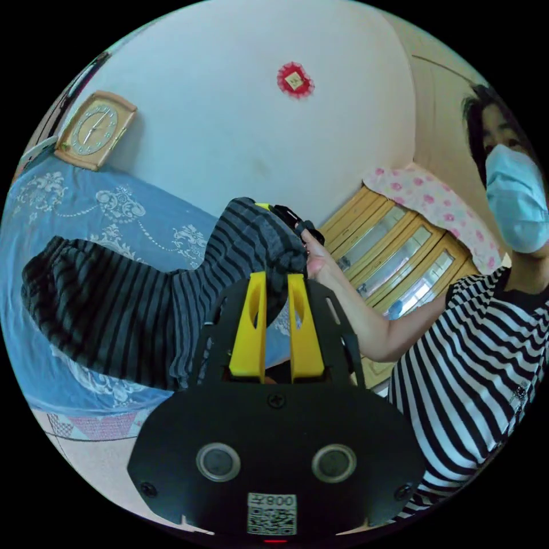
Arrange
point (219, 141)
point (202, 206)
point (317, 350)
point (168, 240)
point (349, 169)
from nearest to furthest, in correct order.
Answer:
1. point (317, 350)
2. point (168, 240)
3. point (219, 141)
4. point (202, 206)
5. point (349, 169)

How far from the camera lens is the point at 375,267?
1705 mm

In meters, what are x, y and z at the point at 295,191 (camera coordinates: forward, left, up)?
(1.498, -0.187, 0.905)

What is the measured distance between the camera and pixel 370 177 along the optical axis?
1743 mm

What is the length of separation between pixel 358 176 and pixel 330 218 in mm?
689

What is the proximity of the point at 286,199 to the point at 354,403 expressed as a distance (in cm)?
171.1

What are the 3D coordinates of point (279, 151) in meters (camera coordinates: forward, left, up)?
(1.092, -0.019, 1.072)

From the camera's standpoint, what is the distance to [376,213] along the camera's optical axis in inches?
66.74

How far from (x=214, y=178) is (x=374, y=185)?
77.97 inches

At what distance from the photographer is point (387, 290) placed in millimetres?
1605

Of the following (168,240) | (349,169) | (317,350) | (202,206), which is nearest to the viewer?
(317,350)

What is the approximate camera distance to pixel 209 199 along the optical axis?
114.7 cm

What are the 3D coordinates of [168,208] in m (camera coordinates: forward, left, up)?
(0.806, 0.676, 0.446)

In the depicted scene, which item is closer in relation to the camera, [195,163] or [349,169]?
[195,163]

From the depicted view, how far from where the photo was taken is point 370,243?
5.756ft

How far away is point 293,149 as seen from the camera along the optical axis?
1.12m

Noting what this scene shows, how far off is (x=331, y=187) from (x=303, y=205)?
437 mm

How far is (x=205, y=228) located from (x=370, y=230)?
6.064 feet

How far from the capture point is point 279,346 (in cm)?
76.5

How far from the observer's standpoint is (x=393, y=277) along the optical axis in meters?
1.57

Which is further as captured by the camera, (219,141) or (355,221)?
(355,221)

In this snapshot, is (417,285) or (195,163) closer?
(195,163)

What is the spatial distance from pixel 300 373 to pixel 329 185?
6.615 ft
